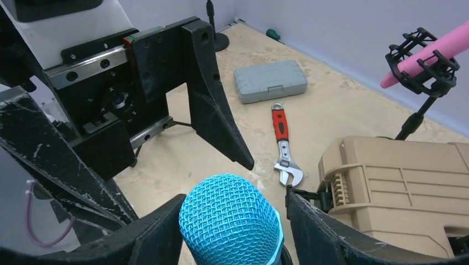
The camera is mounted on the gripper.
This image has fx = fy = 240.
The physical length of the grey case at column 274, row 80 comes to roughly 18.5cm.
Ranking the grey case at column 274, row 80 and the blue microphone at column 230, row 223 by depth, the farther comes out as the grey case.
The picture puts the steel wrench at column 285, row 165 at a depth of 51.9cm.
